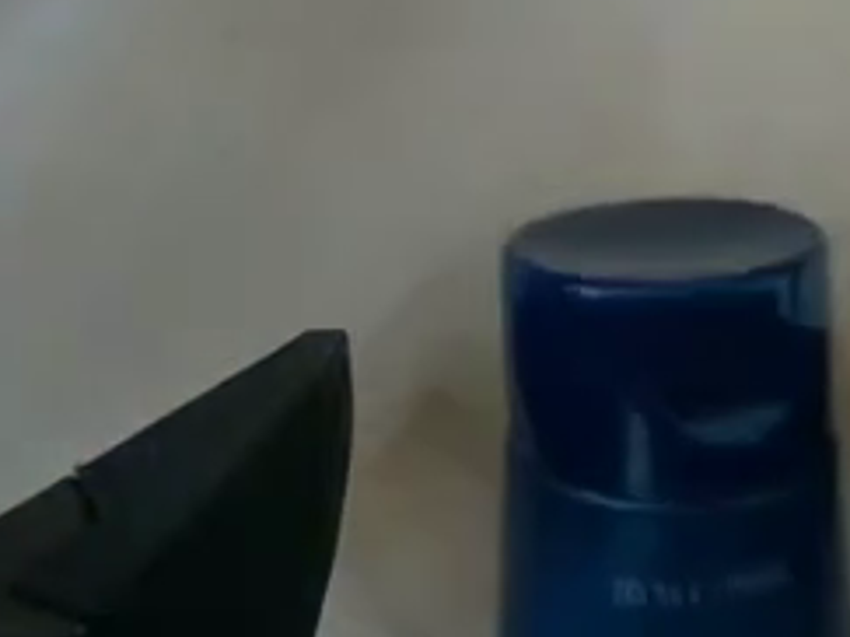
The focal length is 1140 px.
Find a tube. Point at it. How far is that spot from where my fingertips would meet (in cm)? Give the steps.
Where the fingertips would meet: at (639, 385), depth ~ 11.0 cm
Tube: at (655, 491), depth ~ 9.4 cm
Forward = object depth - fingertip depth = 9.4 - 11.0 = -1.6 cm
Right of the fingertips ~ 0.0 cm
Down from the fingertips ~ 0.6 cm
Total distance = sqrt(forward**2 + right**2 + down**2) = sqrt((-1.6)**2 + 0.0**2 + 0.6**2) = 1.7 cm
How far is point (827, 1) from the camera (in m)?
0.119
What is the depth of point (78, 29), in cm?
11.5
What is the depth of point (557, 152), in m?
0.118
